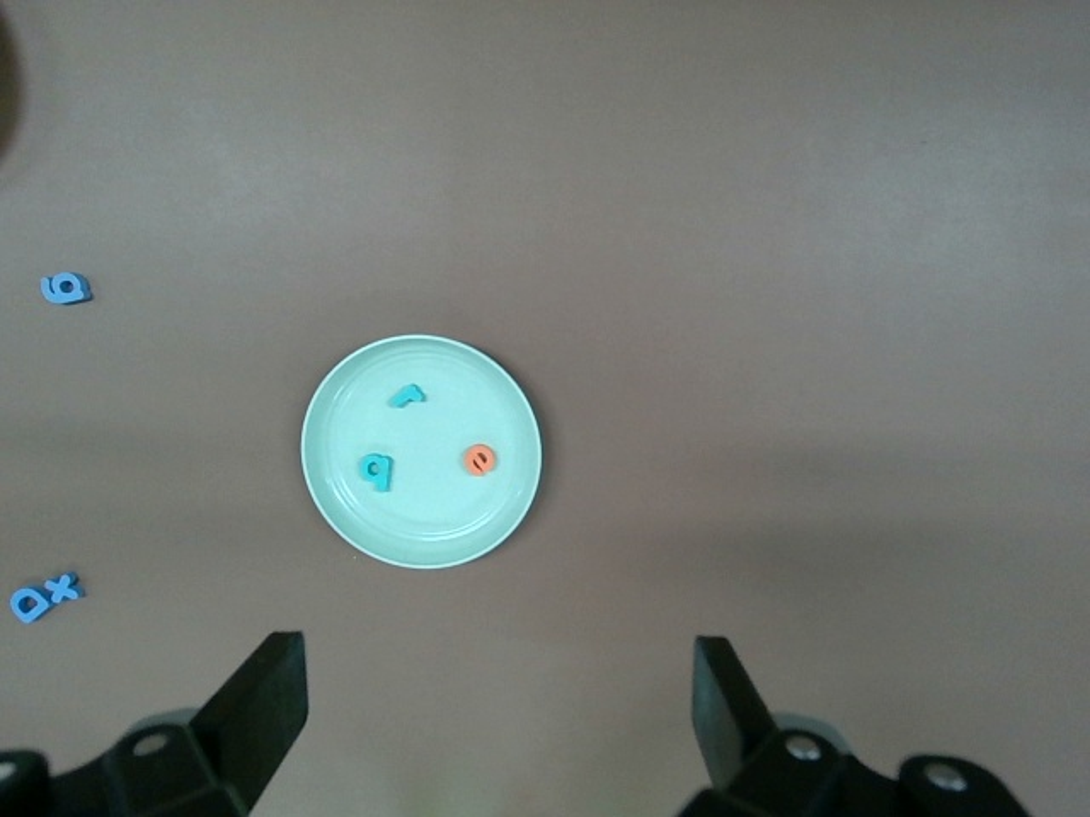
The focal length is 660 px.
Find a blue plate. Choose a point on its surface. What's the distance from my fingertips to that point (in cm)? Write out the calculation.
Where the fingertips would meet: pixel (505, 651), depth ≈ 16.4 cm
Blue plate: pixel (399, 412), depth ≈ 55.9 cm
Ahead = object depth - fingertip depth = 55.9 - 16.4 = 39.5 cm
Right of the fingertips ≈ -11.6 cm
Down from the fingertips ≈ -5.8 cm
Total distance = sqrt(ahead^2 + right^2 + down^2) = sqrt(39.5^2 + (-11.6)^2 + (-5.8)^2) = 41.6 cm
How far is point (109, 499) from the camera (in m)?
0.581
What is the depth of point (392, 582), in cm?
59.5
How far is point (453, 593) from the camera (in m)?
0.596
